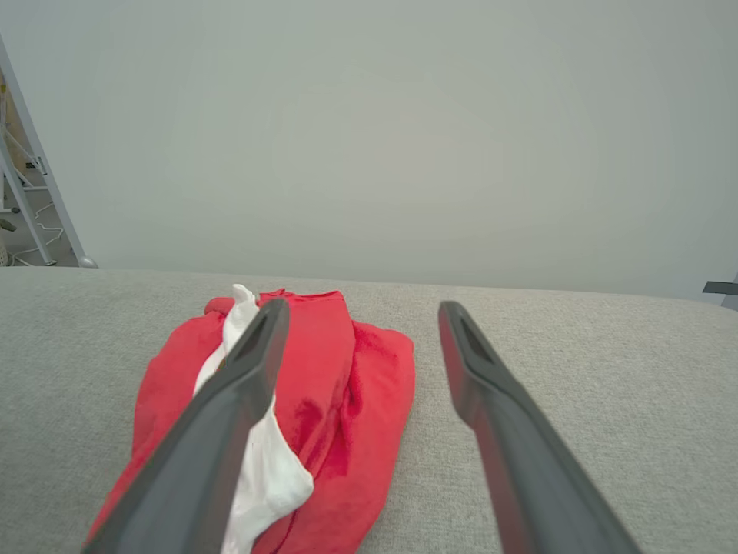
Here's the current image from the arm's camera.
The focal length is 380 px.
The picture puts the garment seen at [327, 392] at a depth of 20 cm.
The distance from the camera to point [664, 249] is 56 cm.
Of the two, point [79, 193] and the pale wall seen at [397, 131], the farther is point [79, 193].
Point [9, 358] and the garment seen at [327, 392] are 30 cm apart.
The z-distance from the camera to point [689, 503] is 21 cm.
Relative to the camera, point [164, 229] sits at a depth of 69 cm.
